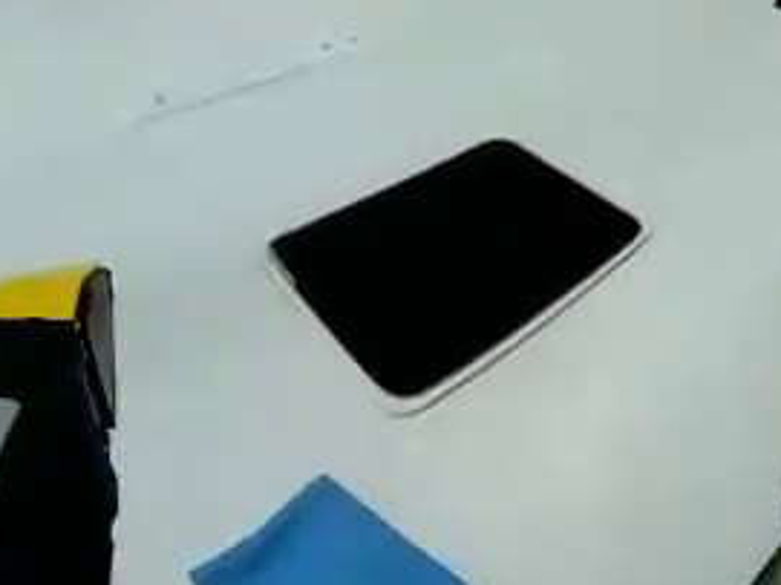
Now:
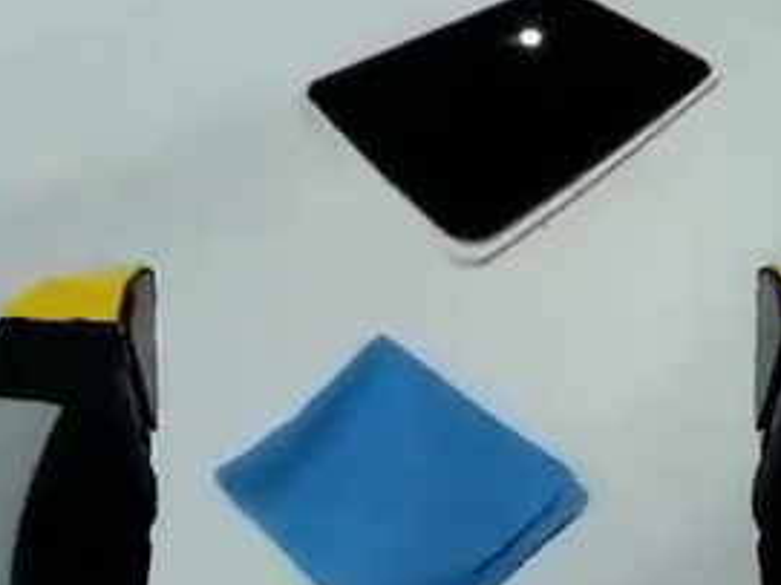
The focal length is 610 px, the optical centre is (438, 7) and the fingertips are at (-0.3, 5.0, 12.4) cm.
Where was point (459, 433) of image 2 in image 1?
[383, 555]
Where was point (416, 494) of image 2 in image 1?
out of view
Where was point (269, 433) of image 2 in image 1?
[232, 546]
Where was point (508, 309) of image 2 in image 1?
[435, 457]
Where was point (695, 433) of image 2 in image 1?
[584, 563]
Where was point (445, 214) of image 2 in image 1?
[382, 371]
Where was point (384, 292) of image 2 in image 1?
[326, 438]
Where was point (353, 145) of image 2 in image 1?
[306, 302]
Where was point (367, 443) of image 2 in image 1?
[310, 558]
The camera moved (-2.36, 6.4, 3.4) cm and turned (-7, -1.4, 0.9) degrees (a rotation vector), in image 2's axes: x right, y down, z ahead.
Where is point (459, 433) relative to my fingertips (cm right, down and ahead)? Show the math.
In image 1: (383, 555)
Lens distortion: too large to triangulate
Depth by eye ≈ 18.1 cm
Right of the camera ≈ 0.8 cm
Down from the camera ≈ 15.4 cm
From the fingertips = (right, down, depth) - fingertips = (0.8, 15.4, 18.1) - (-0.3, 5.0, 12.4) = (1.1, 10.4, 5.7) cm
Between the fingers? no
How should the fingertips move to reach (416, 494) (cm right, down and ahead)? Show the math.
In image 1: out of view, so can't triangulate
Depth by eye ≈ 15.8 cm
Right of the camera ≈ -0.7 cm
Down from the camera ≈ 16.5 cm
From the fingertips = (right, down, depth) - fingertips = (-0.7, 16.5, 15.8) - (-0.3, 5.0, 12.4) = (-0.4, 11.5, 3.4) cm
Between the fingers? no
